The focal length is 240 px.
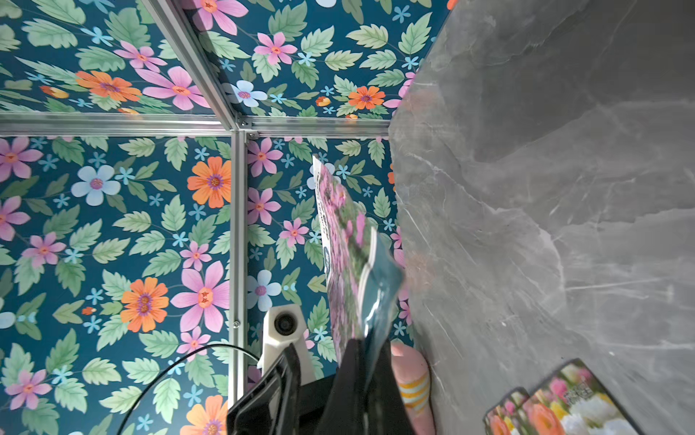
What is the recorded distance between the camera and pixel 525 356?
25.4cm

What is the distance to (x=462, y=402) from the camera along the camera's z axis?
1.203 feet

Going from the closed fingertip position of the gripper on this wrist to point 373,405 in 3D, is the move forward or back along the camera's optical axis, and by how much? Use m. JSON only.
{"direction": "back", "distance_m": 0.032}

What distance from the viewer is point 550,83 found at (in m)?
0.214

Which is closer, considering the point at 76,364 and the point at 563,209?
the point at 563,209

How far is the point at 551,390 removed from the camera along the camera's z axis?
22.6 cm

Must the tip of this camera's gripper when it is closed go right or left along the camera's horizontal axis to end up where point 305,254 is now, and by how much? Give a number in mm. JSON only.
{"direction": "left", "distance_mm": 127}

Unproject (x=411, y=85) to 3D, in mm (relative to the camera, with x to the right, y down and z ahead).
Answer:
(111, -240, 492)

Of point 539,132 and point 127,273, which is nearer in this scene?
point 539,132

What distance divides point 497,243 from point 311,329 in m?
0.460

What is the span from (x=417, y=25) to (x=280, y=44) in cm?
22.8

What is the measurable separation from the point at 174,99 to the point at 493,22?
59.0 centimetres

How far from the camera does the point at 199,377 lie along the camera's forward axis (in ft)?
1.793

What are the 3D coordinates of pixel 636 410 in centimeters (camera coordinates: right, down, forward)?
(19.2, 12.8, 16.7)

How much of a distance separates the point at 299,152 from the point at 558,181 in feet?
1.801

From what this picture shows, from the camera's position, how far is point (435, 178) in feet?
1.347

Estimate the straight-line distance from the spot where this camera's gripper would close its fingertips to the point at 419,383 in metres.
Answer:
0.440

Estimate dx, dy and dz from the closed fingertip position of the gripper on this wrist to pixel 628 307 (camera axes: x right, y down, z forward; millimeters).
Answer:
(188, 11, 73)

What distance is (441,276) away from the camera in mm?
405

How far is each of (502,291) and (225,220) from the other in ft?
1.903

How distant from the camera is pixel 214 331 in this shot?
1.824 ft

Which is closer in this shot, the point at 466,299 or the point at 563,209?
the point at 563,209

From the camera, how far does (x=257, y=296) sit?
57.3 centimetres

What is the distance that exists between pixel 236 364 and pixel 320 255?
0.286m

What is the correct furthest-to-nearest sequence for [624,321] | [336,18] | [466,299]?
[336,18]
[466,299]
[624,321]

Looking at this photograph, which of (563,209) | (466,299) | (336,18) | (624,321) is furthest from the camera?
(336,18)

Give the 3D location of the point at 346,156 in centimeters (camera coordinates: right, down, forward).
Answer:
(-2.5, -14.0, 65.6)
